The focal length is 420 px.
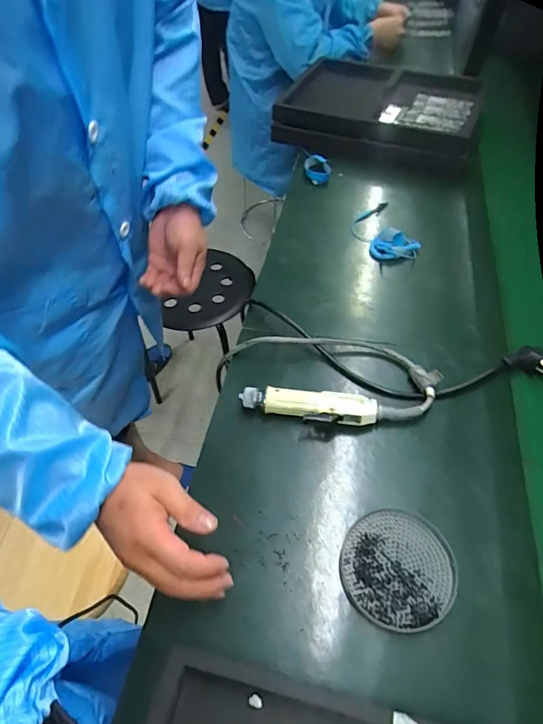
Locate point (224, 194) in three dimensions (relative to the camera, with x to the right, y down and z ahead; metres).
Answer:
(-0.192, -0.683, 1.721)

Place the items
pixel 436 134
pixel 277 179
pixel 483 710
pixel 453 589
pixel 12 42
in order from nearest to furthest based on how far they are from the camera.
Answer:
pixel 12 42, pixel 483 710, pixel 453 589, pixel 436 134, pixel 277 179

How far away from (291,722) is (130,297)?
1.938 ft

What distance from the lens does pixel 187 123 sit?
554mm

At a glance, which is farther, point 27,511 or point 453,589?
point 453,589

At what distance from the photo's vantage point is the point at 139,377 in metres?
0.85

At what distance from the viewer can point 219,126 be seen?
2.48 metres

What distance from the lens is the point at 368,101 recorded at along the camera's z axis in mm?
1019

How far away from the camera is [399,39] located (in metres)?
1.20

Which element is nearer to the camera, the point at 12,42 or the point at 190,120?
the point at 12,42

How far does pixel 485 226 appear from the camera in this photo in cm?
80.3

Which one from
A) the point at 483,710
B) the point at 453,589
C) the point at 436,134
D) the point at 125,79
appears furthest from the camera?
the point at 436,134

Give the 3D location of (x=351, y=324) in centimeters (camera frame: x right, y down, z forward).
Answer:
(12.5, -5.9, 66.3)

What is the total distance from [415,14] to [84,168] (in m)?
1.16

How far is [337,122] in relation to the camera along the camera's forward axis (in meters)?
0.86

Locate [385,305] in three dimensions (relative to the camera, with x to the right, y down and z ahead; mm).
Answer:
(185, -91, 688)

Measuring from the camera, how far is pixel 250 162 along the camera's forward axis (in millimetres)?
1596

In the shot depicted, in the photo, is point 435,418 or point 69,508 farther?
point 435,418

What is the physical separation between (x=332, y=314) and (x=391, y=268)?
0.16 meters

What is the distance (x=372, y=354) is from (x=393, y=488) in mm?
191

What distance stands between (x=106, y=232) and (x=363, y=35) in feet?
3.46

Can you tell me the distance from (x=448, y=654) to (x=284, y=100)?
103.5 cm

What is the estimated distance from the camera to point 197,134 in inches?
22.27
